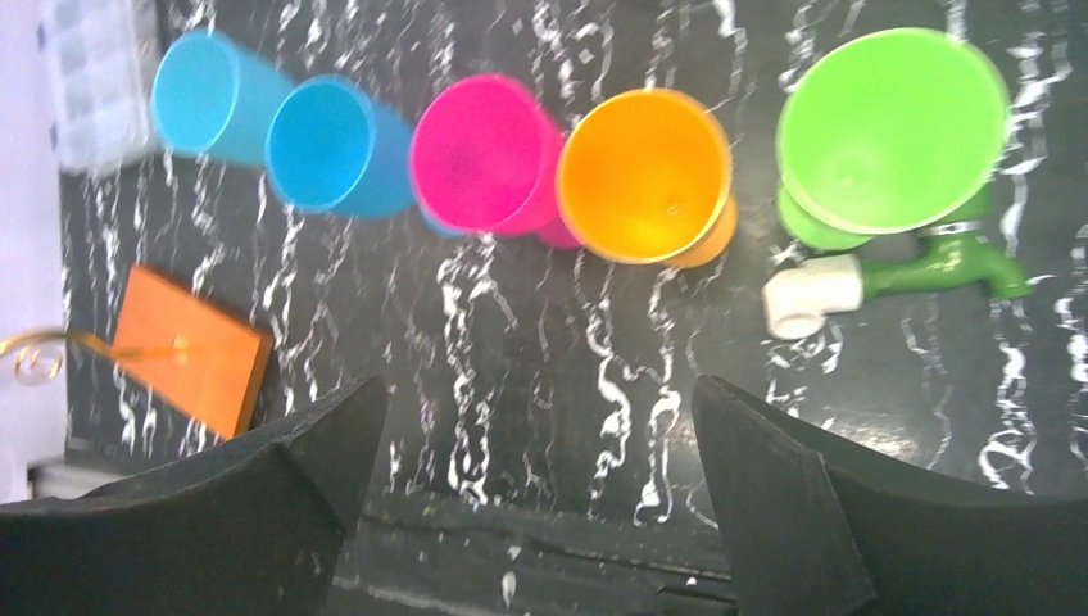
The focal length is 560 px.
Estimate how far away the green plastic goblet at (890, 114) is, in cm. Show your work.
Actual span ≈ 8.3 cm
Edges: (876, 33), (911, 229)
Apparent span = √((911 - 876)² + (229 - 33)²) = 199 px
Depth = focal length · actual span / apparent span = 560 · 8.3 / 199 = 23.4 cm
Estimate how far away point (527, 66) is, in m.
0.466
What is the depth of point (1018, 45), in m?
0.346
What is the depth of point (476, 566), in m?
0.499
